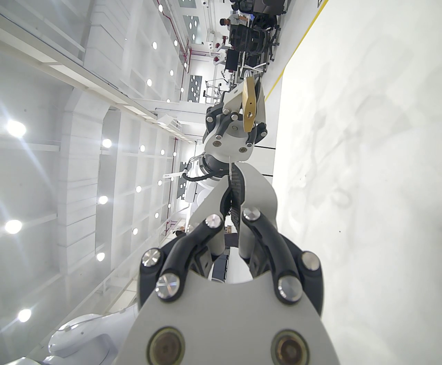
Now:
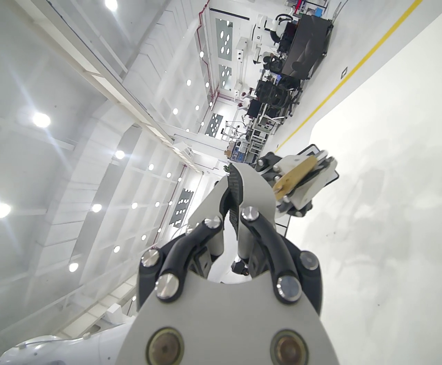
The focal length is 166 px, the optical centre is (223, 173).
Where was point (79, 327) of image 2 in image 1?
[122, 303]
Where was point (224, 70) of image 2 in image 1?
[190, 21]
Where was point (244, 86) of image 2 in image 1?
[217, 36]
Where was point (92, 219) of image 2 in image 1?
[102, 211]
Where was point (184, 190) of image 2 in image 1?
[182, 164]
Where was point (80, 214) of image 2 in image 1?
[90, 209]
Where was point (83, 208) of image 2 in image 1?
[90, 203]
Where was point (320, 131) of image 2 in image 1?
[290, 73]
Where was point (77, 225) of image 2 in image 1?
[90, 219]
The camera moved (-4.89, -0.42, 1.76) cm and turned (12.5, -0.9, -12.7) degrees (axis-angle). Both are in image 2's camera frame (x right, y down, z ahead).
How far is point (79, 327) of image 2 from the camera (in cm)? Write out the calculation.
Same point in image 1: (122, 303)
Lens distortion: too large to triangulate
Estimated depth ≈ 335.4 cm
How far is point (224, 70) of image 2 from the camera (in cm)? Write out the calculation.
Same point in image 1: (190, 21)
Lens distortion: too large to triangulate
Estimated depth ≈ 658.1 cm
